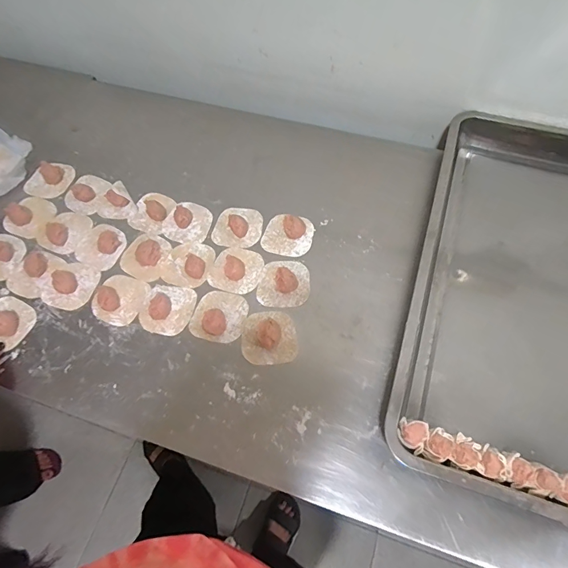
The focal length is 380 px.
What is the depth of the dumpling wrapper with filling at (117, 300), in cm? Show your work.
Edge pixels: (130, 277), (107, 324)
Physical size: about 7.9 cm
Apparent size = sqrt((130 - 107)^2 + (324 - 277)^2) = 52 px
Depth = focal length * physical size / apparent size = 380 * 7.9 / 52 = 57.7 cm
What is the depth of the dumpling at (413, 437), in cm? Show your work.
Edge pixels: (416, 420), (416, 453)
Physical size: about 4.1 cm
Apparent size = 453 - 420 = 33 px
Depth = focal length * physical size / apparent size = 380 * 4.1 / 33 = 47.2 cm
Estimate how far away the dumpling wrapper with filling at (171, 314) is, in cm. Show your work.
Edge pixels: (139, 311), (193, 311)
Physical size: about 8.0 cm
Apparent size = 193 - 139 = 54 px
Depth = focal length * physical size / apparent size = 380 * 8.0 / 54 = 56.3 cm
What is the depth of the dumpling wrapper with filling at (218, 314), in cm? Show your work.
Edge pixels: (195, 310), (244, 324)
Physical size: about 7.4 cm
Apparent size = sqrt((244 - 195)^2 + (324 - 310)^2) = 51 px
Depth = focal length * physical size / apparent size = 380 * 7.4 / 51 = 55.1 cm
